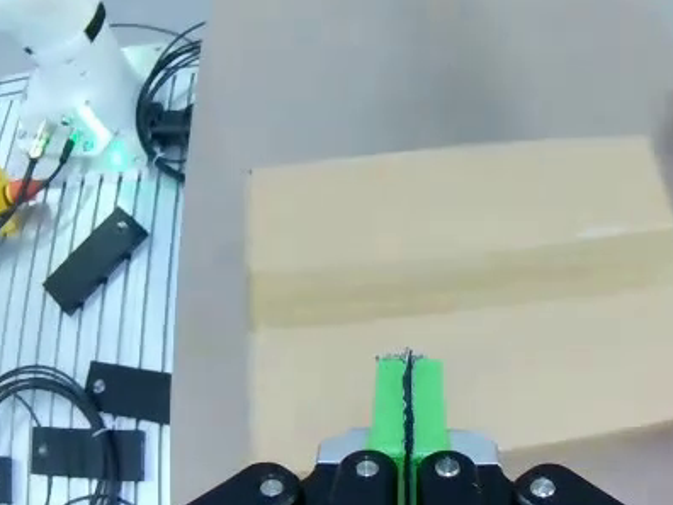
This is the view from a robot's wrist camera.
Give me the range from the camera to the box at (468, 295). 449 millimeters
Give me the range from the camera to the point at (588, 72). 652 millimeters
Give me the range from the camera to the point at (16, 436). 683 millimeters
Give me the range from the camera to the point at (243, 478). 102 millimeters
Give me the range from the camera to the point at (429, 466). 105 millimeters
Give me the range from the camera to the point at (216, 453). 517 millimeters
Depth of the point at (398, 143) from the viewer? 631 millimeters
